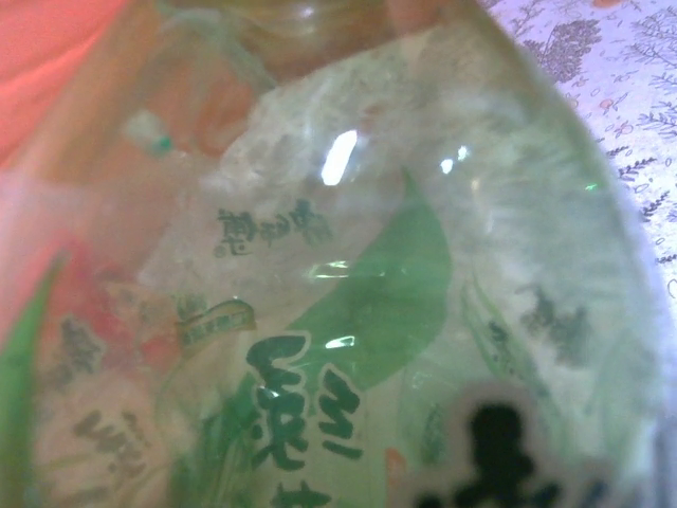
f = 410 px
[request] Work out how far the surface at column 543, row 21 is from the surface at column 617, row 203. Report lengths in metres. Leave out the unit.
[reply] 0.250
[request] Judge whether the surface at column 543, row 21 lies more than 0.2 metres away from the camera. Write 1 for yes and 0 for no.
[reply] 1
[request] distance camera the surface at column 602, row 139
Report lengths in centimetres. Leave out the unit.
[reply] 27.3
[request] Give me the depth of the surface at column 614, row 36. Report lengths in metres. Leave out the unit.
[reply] 0.326
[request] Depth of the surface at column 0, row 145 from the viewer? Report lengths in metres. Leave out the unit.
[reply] 0.510
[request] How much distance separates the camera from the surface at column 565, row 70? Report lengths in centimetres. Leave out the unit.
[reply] 33.4
